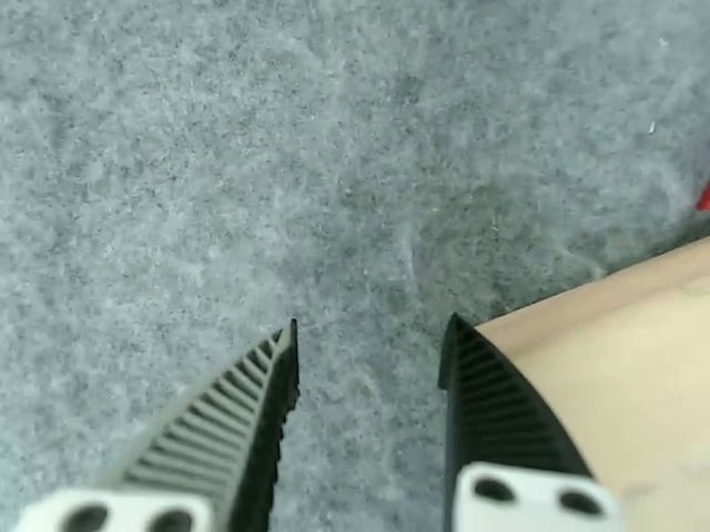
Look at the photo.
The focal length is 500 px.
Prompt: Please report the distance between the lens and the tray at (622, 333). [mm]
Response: Around 142 millimetres.

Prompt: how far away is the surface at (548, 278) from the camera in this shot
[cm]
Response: Around 15 centimetres.

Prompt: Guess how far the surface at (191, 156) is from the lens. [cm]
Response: Around 16 centimetres.

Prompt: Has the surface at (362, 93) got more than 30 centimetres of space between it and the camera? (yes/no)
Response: No.

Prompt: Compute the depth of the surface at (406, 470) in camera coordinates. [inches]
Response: Around 6 inches.

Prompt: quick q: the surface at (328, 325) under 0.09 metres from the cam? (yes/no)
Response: No.

